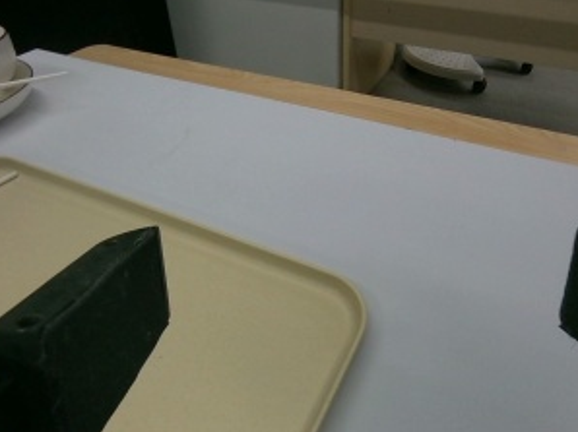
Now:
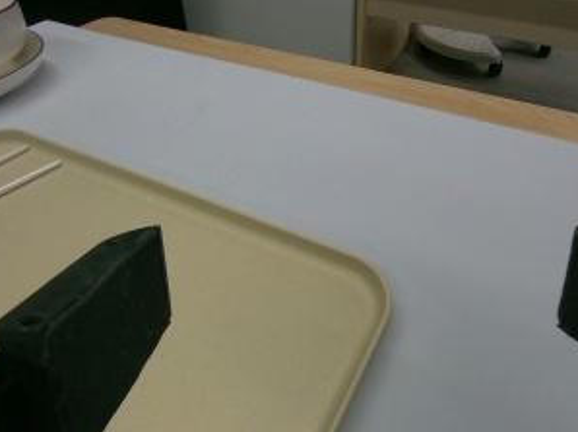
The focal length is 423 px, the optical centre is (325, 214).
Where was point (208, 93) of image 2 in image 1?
[194, 118]
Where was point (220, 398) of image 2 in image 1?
[201, 414]
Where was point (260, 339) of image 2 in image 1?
[241, 356]
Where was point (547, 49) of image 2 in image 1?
[529, 66]
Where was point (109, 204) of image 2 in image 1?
[96, 228]
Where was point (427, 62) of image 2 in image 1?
[413, 81]
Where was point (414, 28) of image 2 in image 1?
[399, 48]
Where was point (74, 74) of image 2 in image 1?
[63, 101]
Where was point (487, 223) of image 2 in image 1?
[461, 238]
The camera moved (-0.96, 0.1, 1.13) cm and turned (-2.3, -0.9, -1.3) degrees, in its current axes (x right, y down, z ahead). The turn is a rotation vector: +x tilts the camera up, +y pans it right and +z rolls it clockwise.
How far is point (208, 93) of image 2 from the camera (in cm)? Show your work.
Match in image 1: (194, 118)
Lens distortion: small
Corrected for the turn = (194, 118) rotated by (2.3, 0.9, 1.3) degrees = (202, 98)
Parallax in x = 202 - 208 = -6 px, too small to triangulate
Depth ≈ 42.9 cm
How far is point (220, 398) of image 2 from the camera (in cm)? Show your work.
Match in image 1: (201, 414)
Lens distortion: small
Corrected for the turn = (201, 414) rotated by (2.3, 0.9, 1.3) degrees = (206, 390)
Parallax in x = 206 - 220 = -14 px
Pixels from centre = 206 - 325 = -119 px
Depth = (focal length * move right - pixels from centre * move ahead) / parallax = (423 * (-0.96) - (-119) * 1.13) / (-14) = (-406.08 - (-134.47)) / (-14) = -271.61 / (-14) = 19.4 cm
